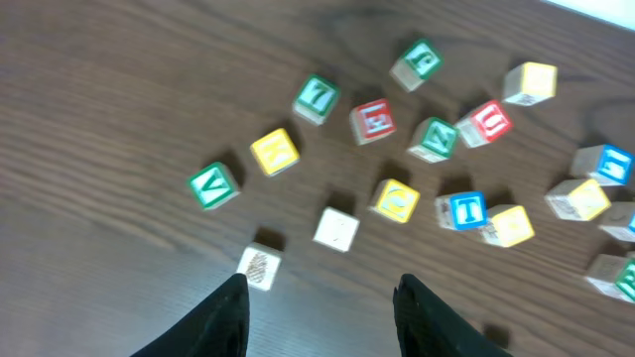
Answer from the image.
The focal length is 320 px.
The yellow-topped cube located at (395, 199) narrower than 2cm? Nope
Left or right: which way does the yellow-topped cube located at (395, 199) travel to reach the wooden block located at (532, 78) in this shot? right
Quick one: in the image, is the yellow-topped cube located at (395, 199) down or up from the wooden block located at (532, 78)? down
